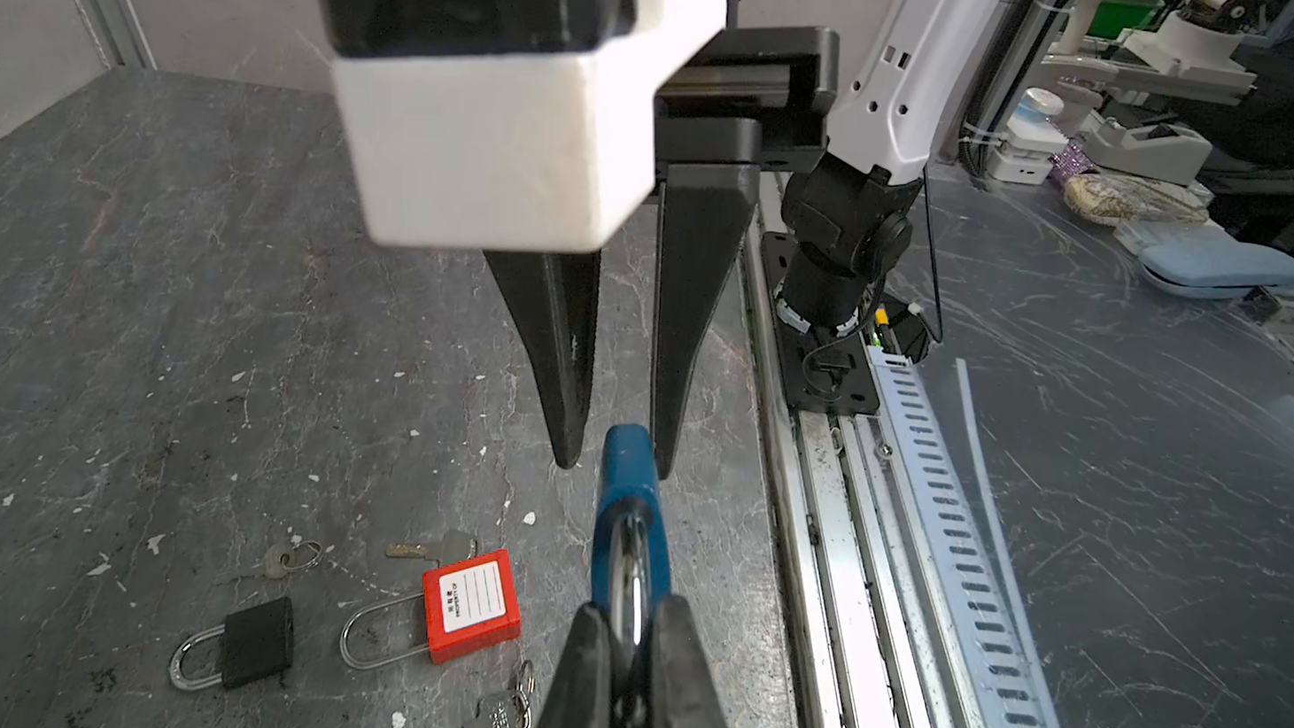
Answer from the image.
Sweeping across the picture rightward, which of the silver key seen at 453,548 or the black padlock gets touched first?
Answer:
the black padlock
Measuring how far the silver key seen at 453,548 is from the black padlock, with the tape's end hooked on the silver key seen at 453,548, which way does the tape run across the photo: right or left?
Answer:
left
